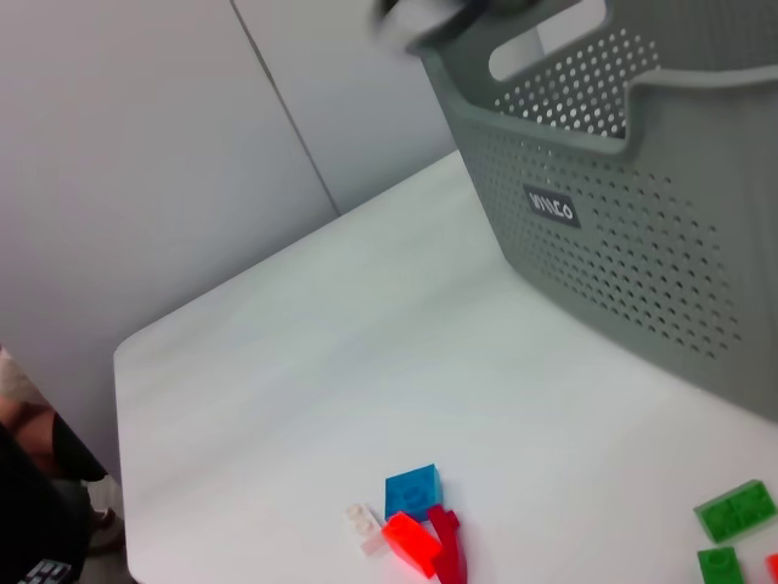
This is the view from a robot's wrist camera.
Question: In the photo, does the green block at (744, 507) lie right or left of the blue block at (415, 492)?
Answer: Right.

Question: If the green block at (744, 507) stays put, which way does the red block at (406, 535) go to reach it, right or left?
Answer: Right.

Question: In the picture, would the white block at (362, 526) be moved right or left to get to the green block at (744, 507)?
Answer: Right.

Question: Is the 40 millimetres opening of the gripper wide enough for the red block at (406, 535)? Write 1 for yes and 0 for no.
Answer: 1

